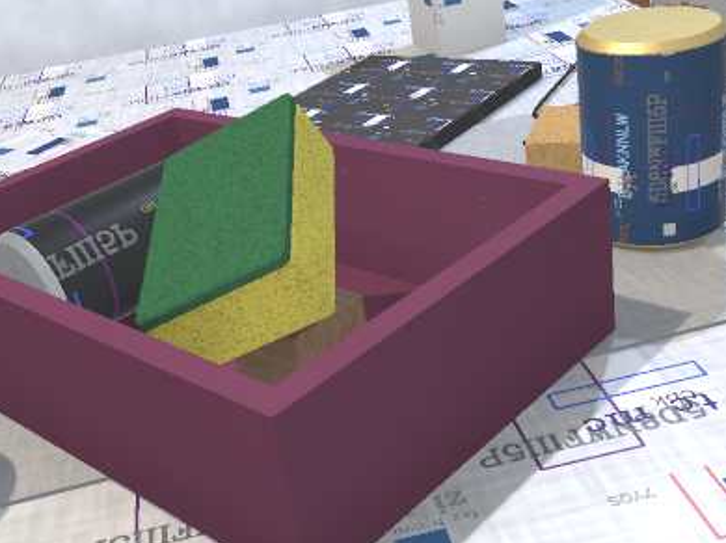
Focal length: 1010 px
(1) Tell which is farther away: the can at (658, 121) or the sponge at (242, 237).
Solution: the can
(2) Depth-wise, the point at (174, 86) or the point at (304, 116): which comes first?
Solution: the point at (304, 116)
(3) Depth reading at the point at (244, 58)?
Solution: ~102.6 cm
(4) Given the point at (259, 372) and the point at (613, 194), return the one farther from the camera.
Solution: the point at (613, 194)
